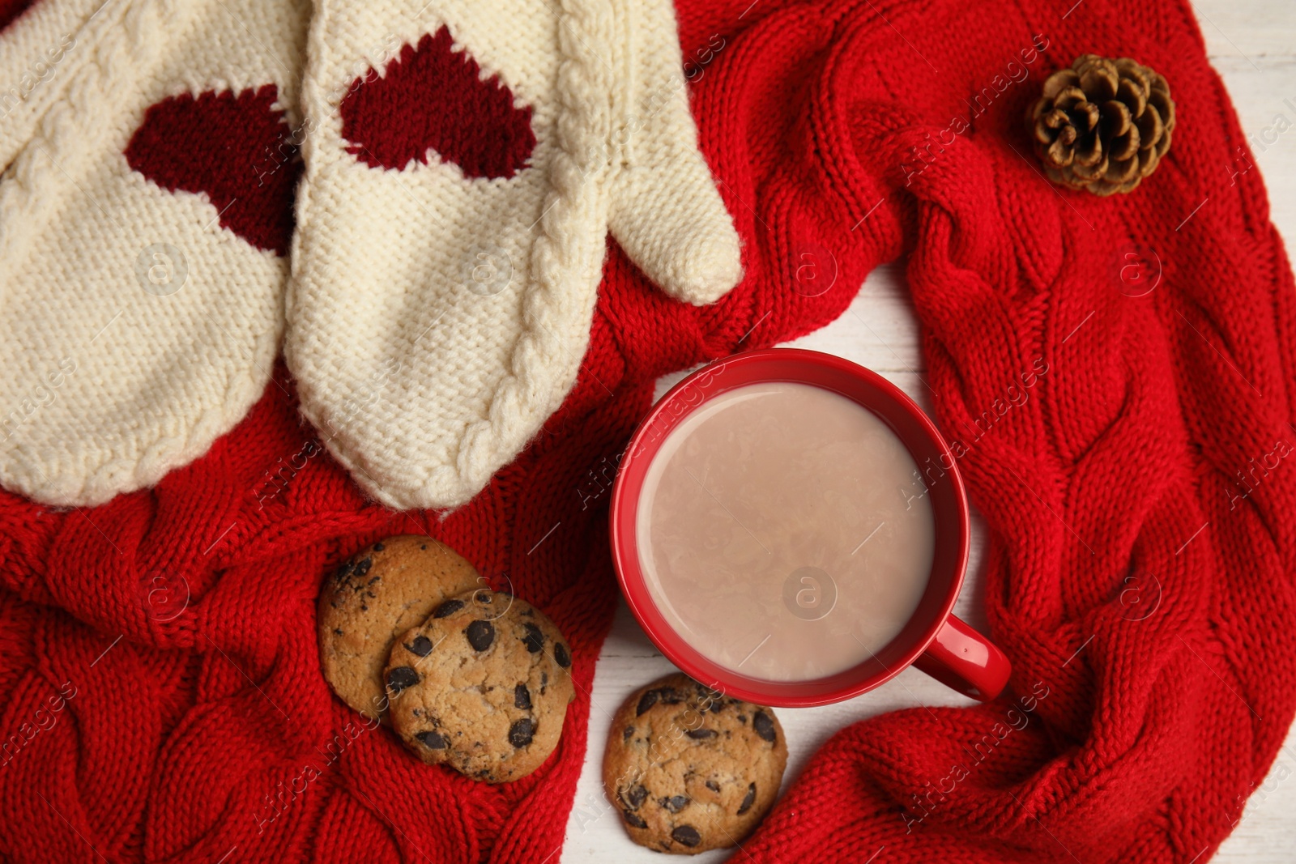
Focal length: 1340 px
What's the z-distance of the pine cone from the camera? Round it. Answer: About 16 in from the camera.
I want to know how far the spot at pixel (466, 97) is from the camera. Round it. Answer: Close to 16 in.
Quick one: depth of the chocolate chip cookie at (481, 686)? Round it. Answer: Its depth is about 16 in.
Which is at a greater distance from the camera, the spot at pixel (866, 566) or the spot at pixel (1242, 120)? Answer: The more distant is the spot at pixel (1242, 120).
How far off is the red ceramic mug from whoever took this picture? Round it. Answer: It's roughly 14 in from the lens.
Is the separation between the spot at pixel (894, 576) and the camera under 30 in? Answer: yes
